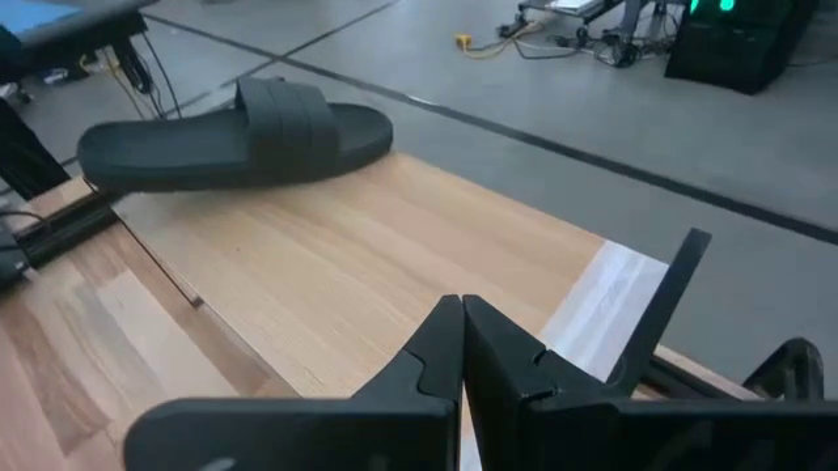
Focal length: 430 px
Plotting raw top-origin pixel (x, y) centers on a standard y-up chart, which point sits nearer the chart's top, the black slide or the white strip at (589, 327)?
the white strip
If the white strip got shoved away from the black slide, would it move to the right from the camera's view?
yes
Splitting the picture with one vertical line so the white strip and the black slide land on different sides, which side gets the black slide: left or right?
left
